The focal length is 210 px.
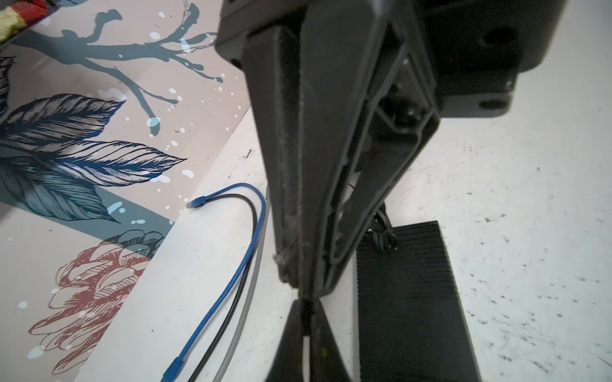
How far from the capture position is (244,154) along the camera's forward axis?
0.481m

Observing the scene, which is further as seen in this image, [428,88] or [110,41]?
[110,41]

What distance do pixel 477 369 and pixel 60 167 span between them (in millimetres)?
631

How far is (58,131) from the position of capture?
0.398 meters

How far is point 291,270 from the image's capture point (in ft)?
0.246

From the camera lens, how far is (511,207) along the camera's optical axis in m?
0.163

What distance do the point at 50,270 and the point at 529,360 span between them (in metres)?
0.653

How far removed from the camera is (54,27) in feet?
1.277

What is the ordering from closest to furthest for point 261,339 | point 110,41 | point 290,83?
point 290,83, point 261,339, point 110,41

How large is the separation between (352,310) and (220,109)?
23.67 inches

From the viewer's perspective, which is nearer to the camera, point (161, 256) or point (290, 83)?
point (290, 83)

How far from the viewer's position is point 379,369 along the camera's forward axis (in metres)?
0.134

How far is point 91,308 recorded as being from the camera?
1.406 feet

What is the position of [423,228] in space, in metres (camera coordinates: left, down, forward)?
(-0.090, 0.030, 0.163)

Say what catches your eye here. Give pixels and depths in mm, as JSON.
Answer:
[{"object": "switch", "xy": [407, 297], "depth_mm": 147}]

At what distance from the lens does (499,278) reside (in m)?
0.146

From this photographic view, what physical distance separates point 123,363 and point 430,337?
0.435m

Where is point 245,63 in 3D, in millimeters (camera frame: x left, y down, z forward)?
(20, -38, 72)
